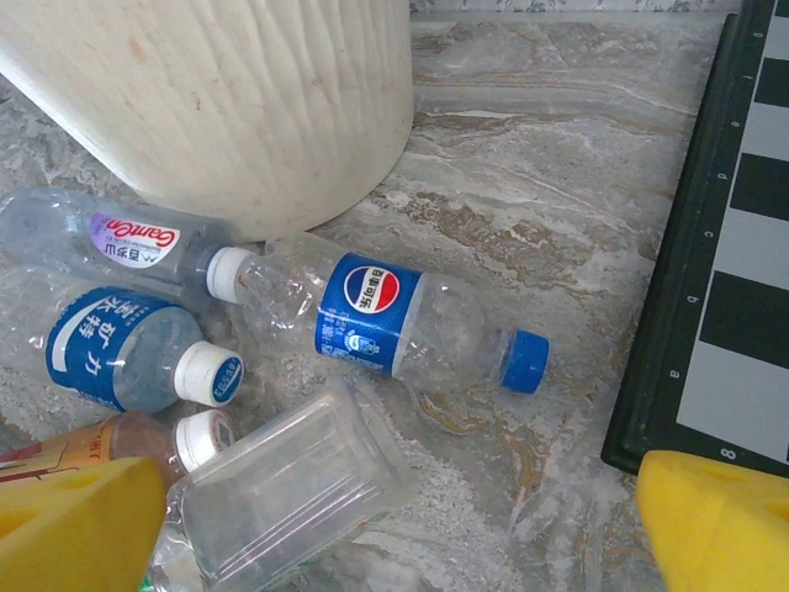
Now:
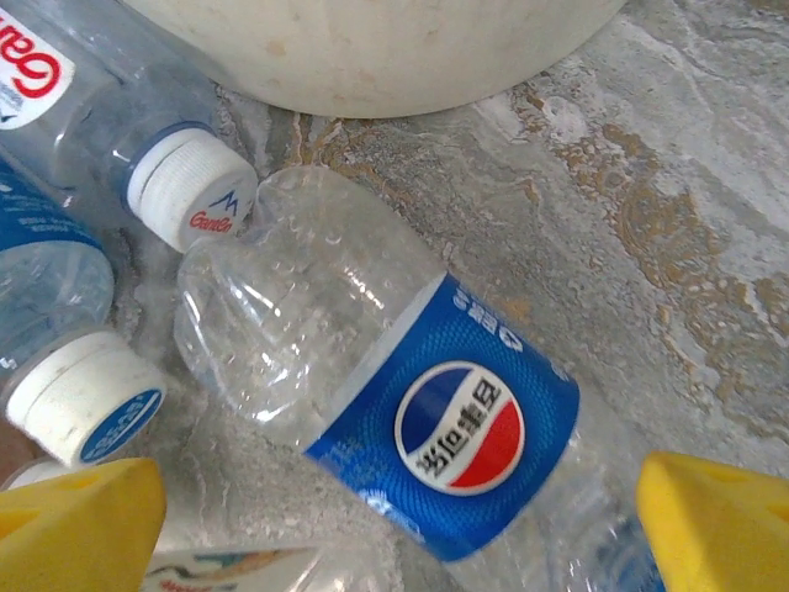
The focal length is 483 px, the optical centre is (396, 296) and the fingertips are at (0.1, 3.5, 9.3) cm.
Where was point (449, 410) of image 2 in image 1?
[364, 281]
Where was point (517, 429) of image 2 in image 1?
[394, 280]
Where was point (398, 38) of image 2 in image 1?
[304, 180]
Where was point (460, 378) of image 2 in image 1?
[364, 270]
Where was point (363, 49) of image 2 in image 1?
[292, 190]
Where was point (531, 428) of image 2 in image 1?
[401, 280]
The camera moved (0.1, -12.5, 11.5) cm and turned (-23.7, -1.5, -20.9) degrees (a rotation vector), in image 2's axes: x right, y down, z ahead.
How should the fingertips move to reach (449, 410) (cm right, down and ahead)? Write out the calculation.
In image 1: (364, 281)
Lens distortion: small
Without the rotation = (364, 281) rotated by (23.7, 1.5, 20.9) degrees = (421, 61)
Parallax in y = 61 - 410 = -349 px
Pixels from centre = 61 - 296 = -235 px
Depth = (focal length × move down - pixels from centre × move ahead) / parallax = (483 × (-12.5) - (-235) × 11.5) / (-349) = (-6037.5 - (-2702.5)) / (-349) = -3335 / (-349) = 9.6 cm
Right of the camera = (x - centre x) × depth / focal length = (449 - 396) × 9.6 / 483 = 1.1 cm
Down from the camera = (y - centre y) × depth / focal length = (410 - 296) × 9.6 / 483 = 2.3 cm
Offset = (right, down, depth) - fingertips = (1.1, 2.3, 9.6) - (0.1, 3.5, 9.3) = (1.0, -1.2, 0.3) cm
If I closed now, would that point be between the fingertips? maybe
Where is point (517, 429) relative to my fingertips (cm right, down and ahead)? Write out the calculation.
In image 1: (394, 280)
Lens distortion: small
Without the rotation = (394, 280) rotated by (23.7, 1.5, 20.9) degrees = (453, 72)
Parallax in y = 72 - 429 = -357 px
Pixels from centre = 72 - 296 = -224 px
Depth = (focal length × move down - pixels from centre × move ahead) / parallax = (483 × (-12.5) - (-224) × 11.5) / (-357) = (-6037.5 - (-2576)) / (-357) = -3461.5 / (-357) = 9.7 cm
Right of the camera = (x - centre x) × depth / focal length = (517 - 396) × 9.7 / 483 = 2.4 cm
Down from the camera = (y - centre y) × depth / focal length = (429 - 296) × 9.7 / 483 = 2.7 cm
Offset = (right, down, depth) - fingertips = (2.4, 2.7, 9.7) - (0.1, 3.5, 9.3) = (2.3, -0.8, 0.4) cm
If I closed now, would that point be between the fingertips? maybe
